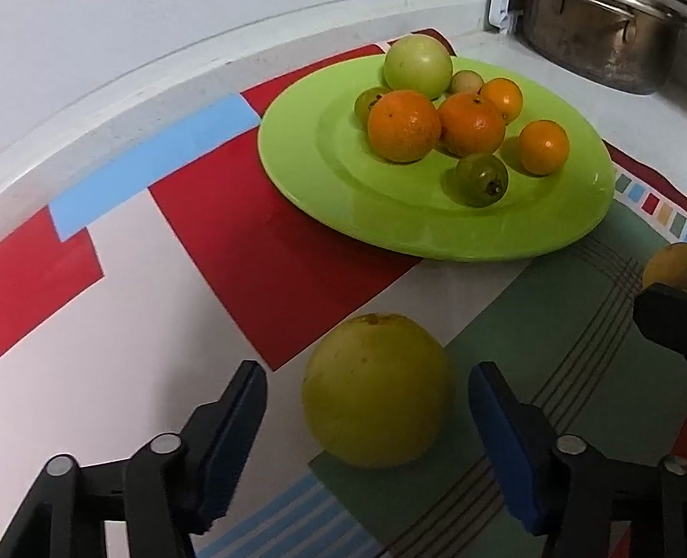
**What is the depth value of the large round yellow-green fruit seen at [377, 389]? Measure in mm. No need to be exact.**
100 mm

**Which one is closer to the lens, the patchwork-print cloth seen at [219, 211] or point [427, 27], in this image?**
the patchwork-print cloth seen at [219, 211]

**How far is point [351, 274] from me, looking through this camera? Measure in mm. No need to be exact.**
177 mm

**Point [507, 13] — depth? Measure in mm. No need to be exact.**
355 mm

